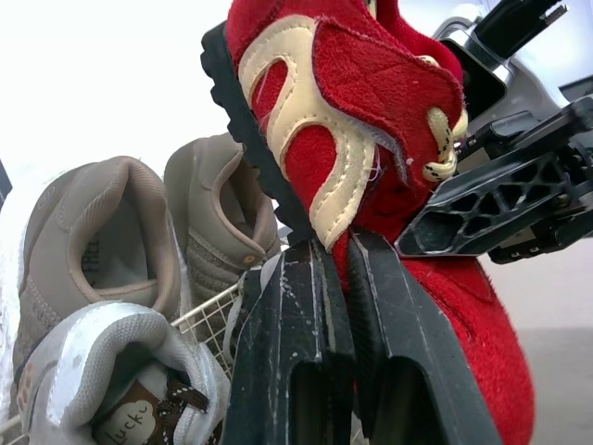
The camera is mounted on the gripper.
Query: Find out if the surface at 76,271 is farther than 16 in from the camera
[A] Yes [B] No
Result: [B]
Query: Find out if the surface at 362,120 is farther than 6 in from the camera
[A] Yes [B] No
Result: [B]
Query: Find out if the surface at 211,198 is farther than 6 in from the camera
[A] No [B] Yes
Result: [B]
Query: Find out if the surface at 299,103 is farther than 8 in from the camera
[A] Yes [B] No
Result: [B]
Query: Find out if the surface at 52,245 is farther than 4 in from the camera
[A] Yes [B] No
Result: [A]
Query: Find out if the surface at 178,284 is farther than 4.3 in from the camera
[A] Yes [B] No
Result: [A]
